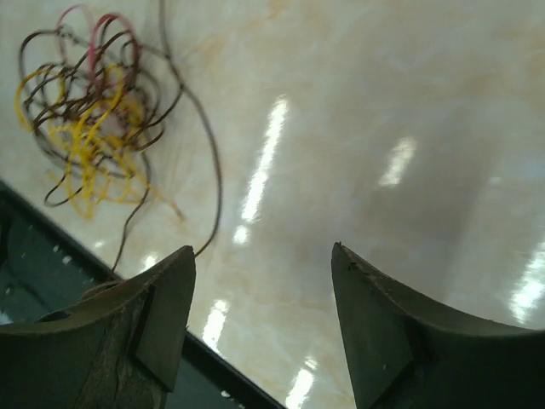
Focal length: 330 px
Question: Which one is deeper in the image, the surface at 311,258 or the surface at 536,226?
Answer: The surface at 311,258 is further away.

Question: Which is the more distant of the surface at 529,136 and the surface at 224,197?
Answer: That would be the surface at 224,197.

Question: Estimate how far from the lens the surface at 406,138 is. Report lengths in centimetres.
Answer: It's 14.9cm away.

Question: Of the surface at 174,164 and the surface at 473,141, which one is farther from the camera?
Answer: The surface at 174,164 is deeper.

